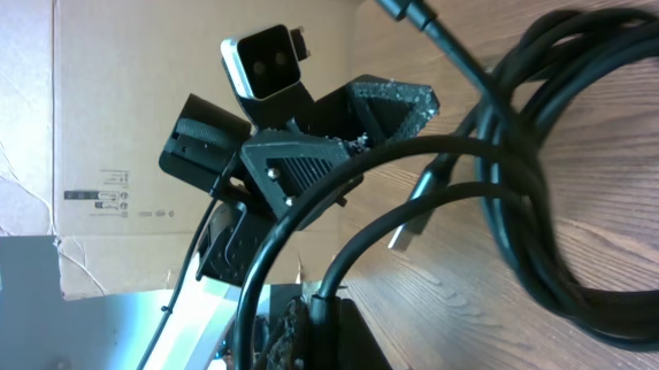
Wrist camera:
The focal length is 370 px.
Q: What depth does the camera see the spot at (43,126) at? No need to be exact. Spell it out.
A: Seventy-nine centimetres.
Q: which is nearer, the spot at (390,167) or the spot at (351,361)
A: The spot at (351,361).
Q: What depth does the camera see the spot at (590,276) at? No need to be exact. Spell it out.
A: Thirty-eight centimetres.
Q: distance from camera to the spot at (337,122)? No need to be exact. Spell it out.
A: Twenty-seven centimetres.
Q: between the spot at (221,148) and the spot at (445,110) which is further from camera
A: The spot at (445,110).
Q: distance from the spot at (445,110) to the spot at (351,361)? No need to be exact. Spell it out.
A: Fifty-nine centimetres.
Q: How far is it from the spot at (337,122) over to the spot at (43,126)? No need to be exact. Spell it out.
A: Eighty-one centimetres.
